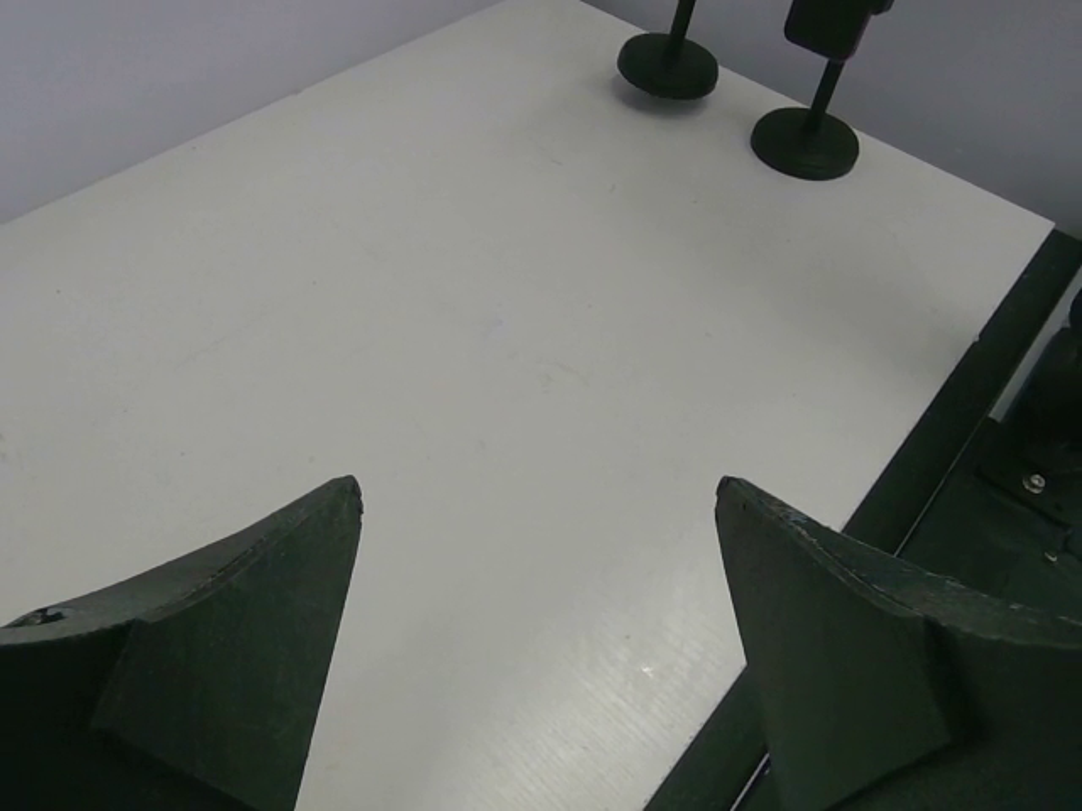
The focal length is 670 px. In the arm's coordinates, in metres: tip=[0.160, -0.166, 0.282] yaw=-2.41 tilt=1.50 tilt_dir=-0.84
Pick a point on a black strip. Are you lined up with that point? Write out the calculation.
Black strip: pixel (707, 778)
Where the gripper would land if lowered vertically: (519, 725)
Error right in the picture ~ 0.105 m
Error up in the picture ~ -0.026 m
Picture right, in the arm's axes = (cos(yaw), sin(yaw)) = (cos(-2.41), sin(-2.41)) = (-0.744, -0.668)
Picture up, in the arm's axes = (-sin(yaw), cos(yaw)) = (0.668, -0.744)
Move = error right * picture right + error up * picture up = 0.105 * (-0.744, -0.668) + (-0.026) * (0.668, -0.744) = (-0.095, -0.051) m
New position = tip + move = (0.160, -0.166) + (-0.095, -0.051) = (0.065, -0.217) m
Distance to move = sqrt((-0.095)**2 + (-0.051)**2) = 0.108 m
Lined up (within 0.02 m)? 0.108 >= 0.02, so no
